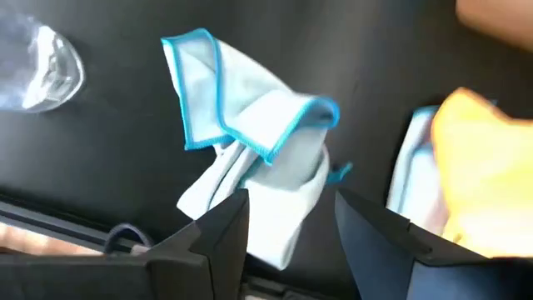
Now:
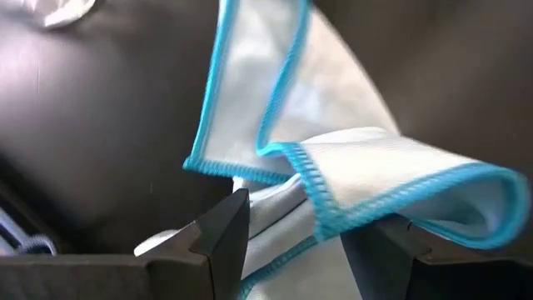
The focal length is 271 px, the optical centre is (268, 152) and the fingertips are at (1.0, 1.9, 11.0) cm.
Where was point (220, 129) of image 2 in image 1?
[196, 122]
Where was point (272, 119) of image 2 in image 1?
[221, 107]
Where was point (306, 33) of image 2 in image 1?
[220, 54]
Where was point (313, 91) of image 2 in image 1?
[237, 83]
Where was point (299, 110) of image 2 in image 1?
[233, 97]
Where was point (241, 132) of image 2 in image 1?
[209, 119]
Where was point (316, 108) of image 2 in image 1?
[242, 92]
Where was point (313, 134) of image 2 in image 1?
[245, 106]
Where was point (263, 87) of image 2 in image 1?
[210, 92]
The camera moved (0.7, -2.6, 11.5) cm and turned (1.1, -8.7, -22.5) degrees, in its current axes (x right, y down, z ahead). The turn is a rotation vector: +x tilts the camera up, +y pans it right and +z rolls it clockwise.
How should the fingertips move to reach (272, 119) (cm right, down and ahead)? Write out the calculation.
Same point in image 1: (221, 107)
Lens distortion: small
Corrected for the turn = (221, 107) rotated by (-1.1, 8.7, 22.5) degrees = (281, 106)
Disparity in y = 106 - 119 = -13 px
Pixels from centre = 106 - 152 = -46 px
Depth = (focal length * move down - pixels from centre * move ahead) / disparity = (271 * (-2.6) - (-46) * 11.5) / (-13) = (-704.6 - (-529)) / (-13) = -175.6 / (-13) = 13.5 cm
Right of the camera = (x - centre x) * depth / focal length = (272 - 268) * 13.5 / 271 = 0.2 cm
Down from the camera = (y - centre y) * depth / focal length = (119 - 152) * 13.5 / 271 = -1.6 cm
Offset = (right, down, depth) - fingertips = (0.2, -1.6, 13.5) - (1.0, 1.9, 11.0) = (-0.8, -3.5, 2.5) cm
Would closing now pinch that exact spot? no
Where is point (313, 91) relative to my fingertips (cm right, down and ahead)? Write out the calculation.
Same point in image 1: (237, 83)
Lens distortion: small
Corrected for the turn = (237, 83) rotated by (-1.1, 8.7, 22.5) degrees = (305, 90)
Disparity in x = 305 - 313 = -8 px, too small to triangulate
Depth by eye ~ 13.7 cm
Right of the camera = (x - centre x) * depth / focal length = (313 - 268) * 13.7 / 271 = 2.3 cm
Down from the camera = (y - centre y) * depth / focal length = (91 - 152) * 13.7 / 271 = -3.1 cm
Offset = (right, down, depth) - fingertips = (2.3, -3.1, 13.7) - (1.0, 1.9, 11.0) = (1.3, -5.0, 2.7) cm
Would closing now pinch that exact spot? no
